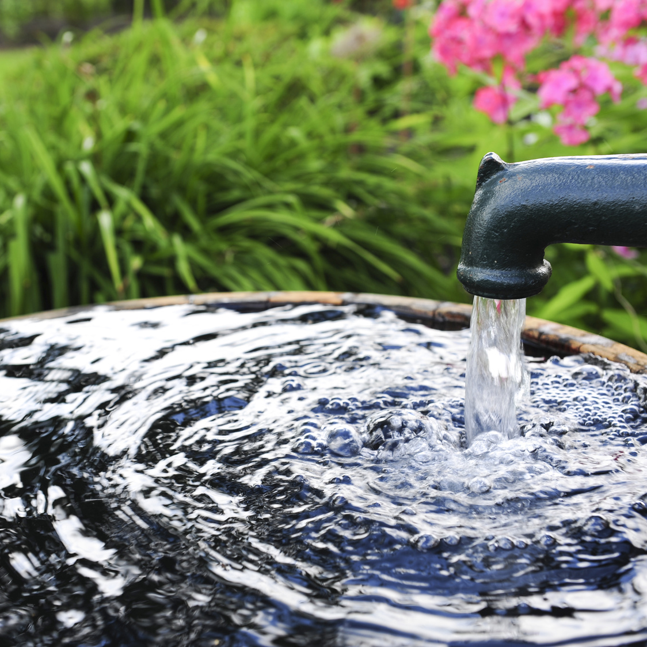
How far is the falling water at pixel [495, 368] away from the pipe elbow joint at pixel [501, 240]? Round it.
0.11 meters.
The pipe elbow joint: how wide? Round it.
0.05 meters.
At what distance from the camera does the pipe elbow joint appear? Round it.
0.67 meters.
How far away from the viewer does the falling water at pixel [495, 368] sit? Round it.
0.74 meters.
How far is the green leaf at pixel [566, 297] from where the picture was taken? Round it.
1.10 meters.
